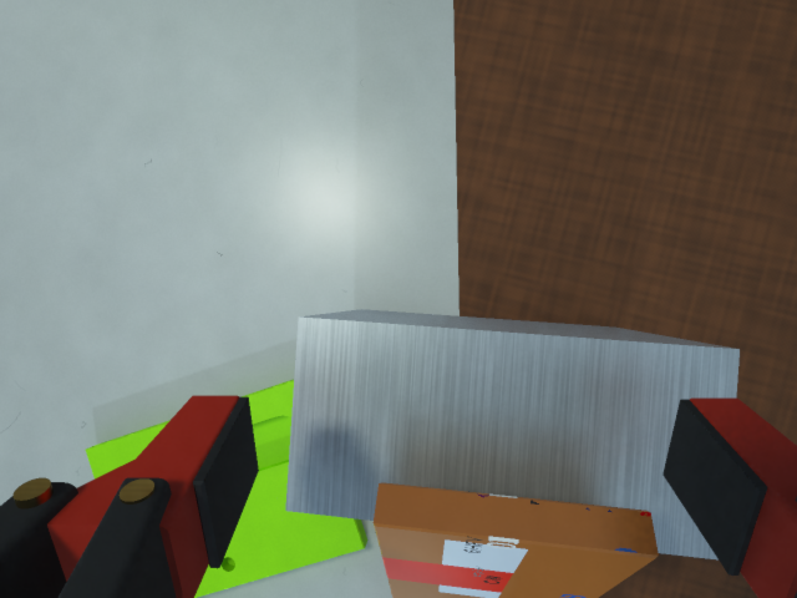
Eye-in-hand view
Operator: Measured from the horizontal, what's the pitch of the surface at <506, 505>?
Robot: 39°
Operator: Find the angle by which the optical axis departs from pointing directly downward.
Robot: 6°
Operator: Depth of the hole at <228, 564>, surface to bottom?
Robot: 6 mm
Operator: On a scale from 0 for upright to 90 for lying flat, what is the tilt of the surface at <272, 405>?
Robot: 90°
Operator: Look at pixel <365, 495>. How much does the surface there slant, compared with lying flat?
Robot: 0°
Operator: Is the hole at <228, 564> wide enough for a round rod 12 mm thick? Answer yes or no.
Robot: no
